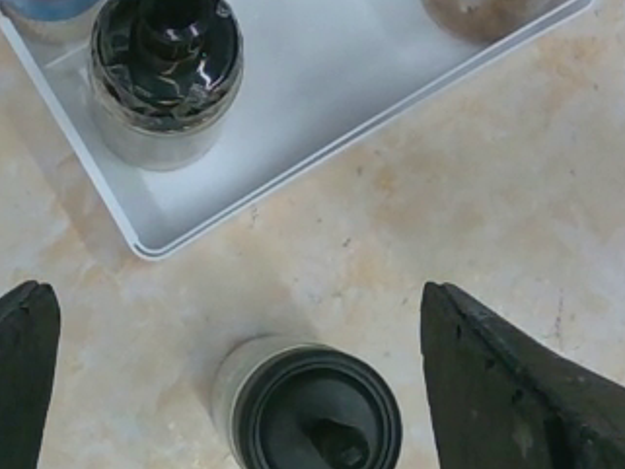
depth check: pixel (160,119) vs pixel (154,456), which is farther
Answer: pixel (154,456)
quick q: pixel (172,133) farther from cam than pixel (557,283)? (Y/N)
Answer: N
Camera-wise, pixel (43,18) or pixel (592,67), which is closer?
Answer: pixel (43,18)
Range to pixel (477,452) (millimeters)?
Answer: 118
